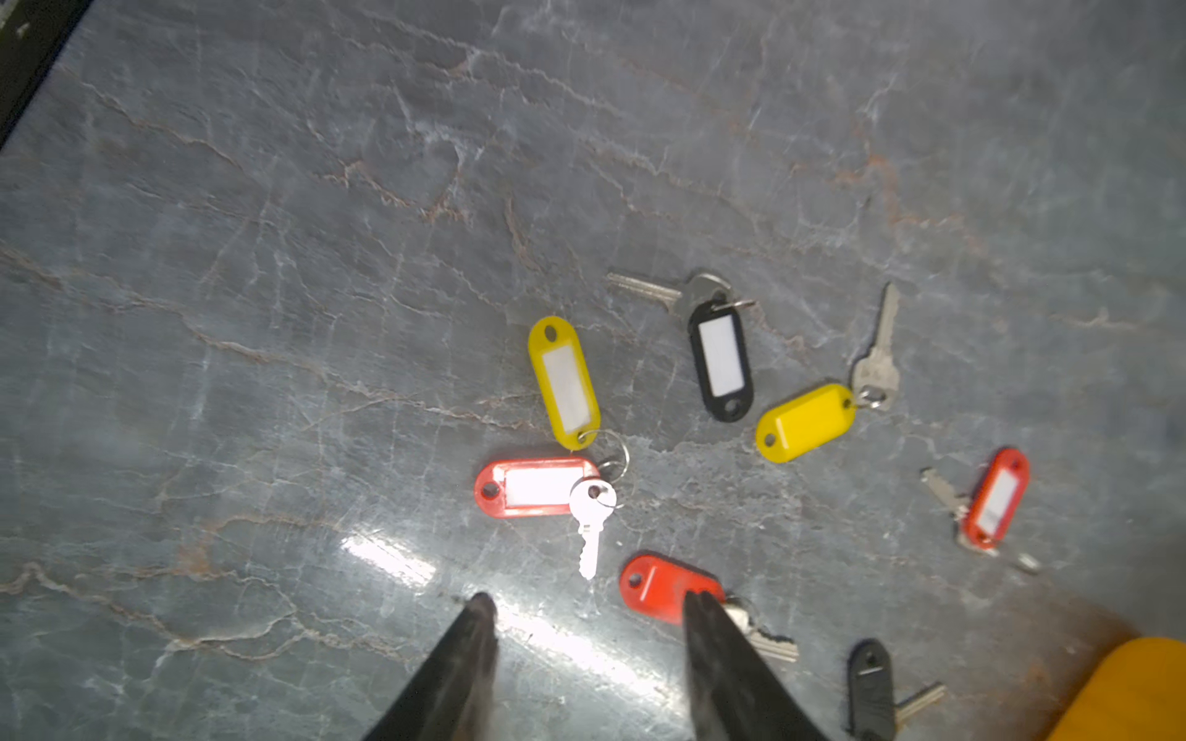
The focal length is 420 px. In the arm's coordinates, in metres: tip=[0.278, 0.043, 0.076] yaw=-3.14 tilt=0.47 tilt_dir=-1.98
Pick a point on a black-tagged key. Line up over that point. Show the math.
Black-tagged key: pixel (714, 325)
Going straight down, the gripper lands at: (554, 503)
Gap right in the image ≈ 0.066 m
Gap up in the image ≈ 0.065 m
Image right, in the arm's axes = (cos(yaw), sin(yaw)) = (cos(-3.14), sin(-3.14)) = (-1.000, -0.002)
Image up, in the arm's axes = (-sin(yaw), cos(yaw)) = (0.002, -1.000)
Move = gap right × image right + gap up × image up = 0.066 × (-1.000, -0.002) + 0.065 × (0.002, -1.000) = (-0.066, -0.065) m
Target = tip + move = (0.278, 0.043) + (-0.066, -0.065) = (0.212, -0.022) m
Distance to move = √((-0.066)² + (-0.065)²) = 0.093 m
Lined up before the move (within 0.02 m)? 0.093 ≥ 0.02, so no
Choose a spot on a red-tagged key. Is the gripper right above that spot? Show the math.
Red-tagged key: pixel (525, 487)
Going straight down, the gripper lands at: (554, 503)
Gap right in the image ≈ -0.011 m
Gap up in the image ≈ 0.006 m
Image right, in the arm's axes = (cos(yaw), sin(yaw)) = (cos(-3.14), sin(-3.14)) = (-1.000, -0.002)
Image up, in the arm's axes = (-sin(yaw), cos(yaw)) = (0.002, -1.000)
Move = gap right × image right + gap up × image up = -0.011 × (-1.000, -0.002) + 0.006 × (0.002, -1.000) = (0.011, -0.006) m
Target = tip + move = (0.278, 0.043) + (0.011, -0.006) = (0.289, 0.037) m
Distance to move = √(0.011² + (-0.006)²) = 0.013 m
Lined up (within 0.02 m)? 0.013 < 0.02, so yes
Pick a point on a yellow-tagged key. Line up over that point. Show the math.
Yellow-tagged key: pixel (813, 418)
Going straight down, the gripper lands at: (554, 503)
Gap right in the image ≈ 0.113 m
Gap up in the image ≈ 0.028 m
Image right, in the arm's axes = (cos(yaw), sin(yaw)) = (cos(-3.14), sin(-3.14)) = (-1.000, -0.002)
Image up, in the arm's axes = (-sin(yaw), cos(yaw)) = (0.002, -1.000)
Move = gap right × image right + gap up × image up = 0.113 × (-1.000, -0.002) + 0.028 × (0.002, -1.000) = (-0.113, -0.028) m
Target = tip + move = (0.278, 0.043) + (-0.113, -0.028) = (0.165, 0.015) m
Distance to move = √((-0.113)² + (-0.028)²) = 0.116 m
Lined up before the move (within 0.02 m)? 0.116 ≥ 0.02, so no
